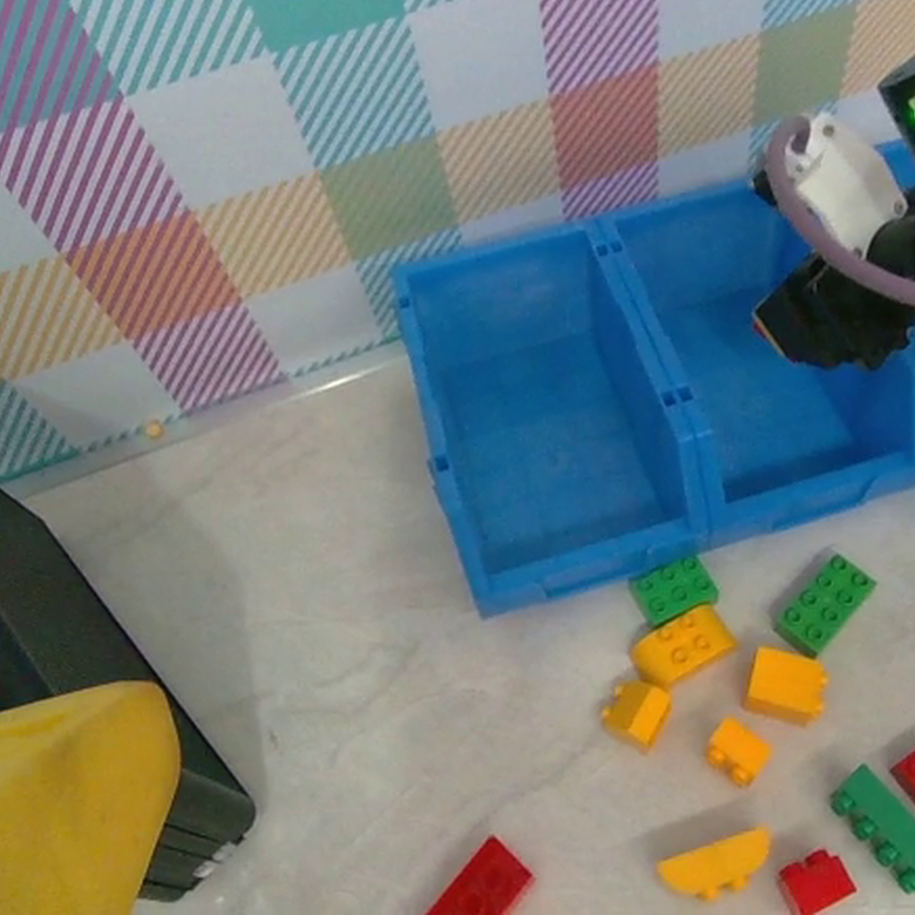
Query: Would pulling the black case near x=5, y=599 to the right bring it closer to the centre of the photo?
Result: yes
Query: If this photo were flipped left-to-right, on which side would the black case near x=5, y=599 appear, left or right?
Result: right
Query: Should a planner that only sees the right half of the picture be able to grasp the green lego near x=897, y=836?
Result: yes
Query: If the gripper's lateral error is its position minus the green lego near x=897, y=836's, with rightward positive in the camera view, is that error positive or negative?
Result: negative
